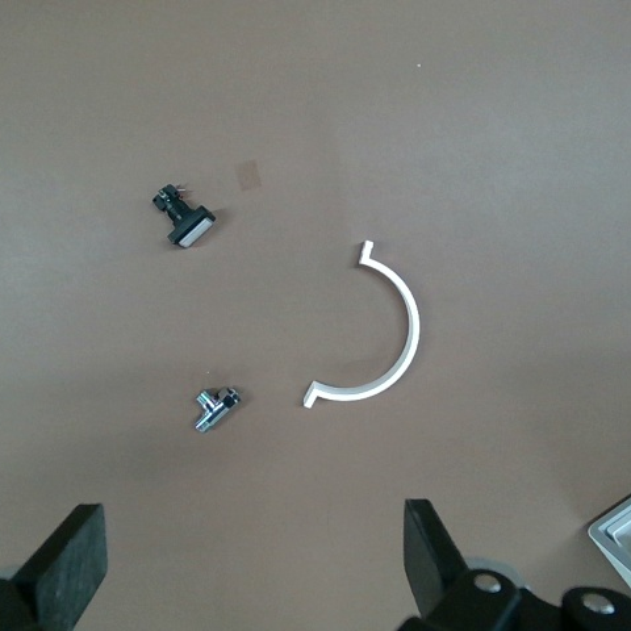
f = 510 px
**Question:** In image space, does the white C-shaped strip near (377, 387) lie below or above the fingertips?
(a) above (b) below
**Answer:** a

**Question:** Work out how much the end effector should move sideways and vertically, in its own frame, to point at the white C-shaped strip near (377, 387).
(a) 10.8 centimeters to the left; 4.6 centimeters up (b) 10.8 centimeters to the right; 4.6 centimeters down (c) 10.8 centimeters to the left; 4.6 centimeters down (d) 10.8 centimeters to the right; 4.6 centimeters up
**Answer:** b

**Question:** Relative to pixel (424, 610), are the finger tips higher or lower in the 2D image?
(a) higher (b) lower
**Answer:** a

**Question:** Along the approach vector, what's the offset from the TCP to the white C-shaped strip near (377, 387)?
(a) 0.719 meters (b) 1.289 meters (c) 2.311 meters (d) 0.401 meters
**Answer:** d

